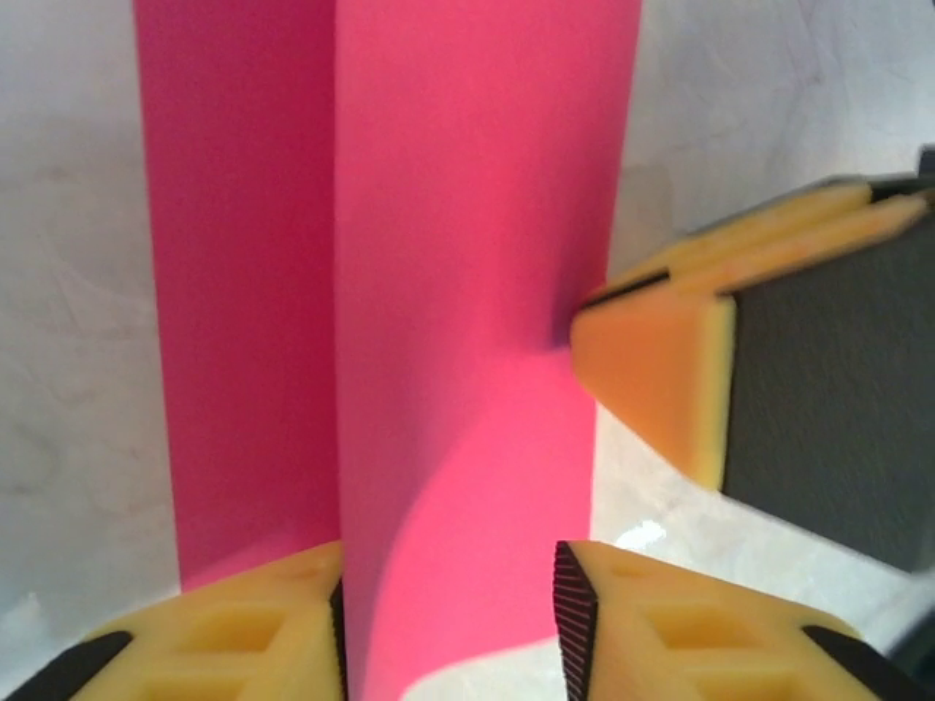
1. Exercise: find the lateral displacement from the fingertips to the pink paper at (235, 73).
34 mm left
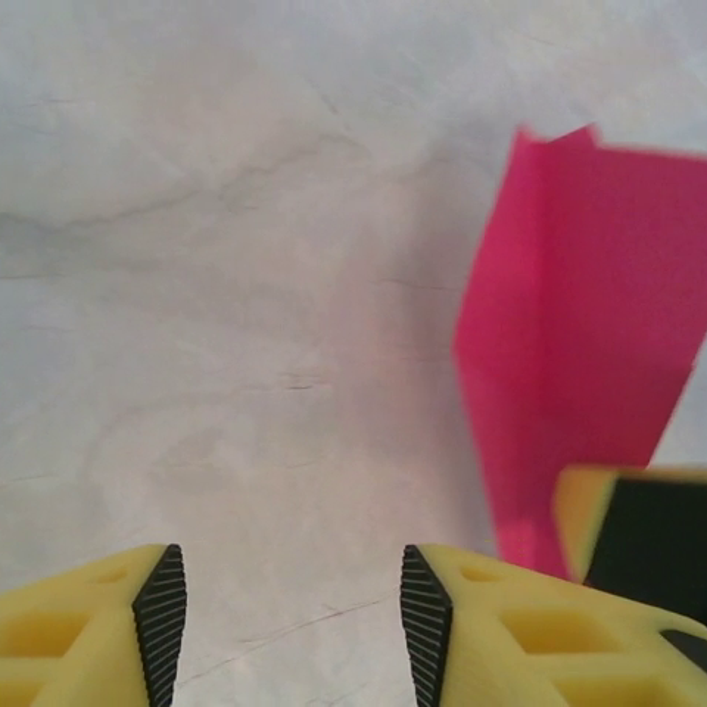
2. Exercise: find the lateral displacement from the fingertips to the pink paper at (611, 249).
114 mm right
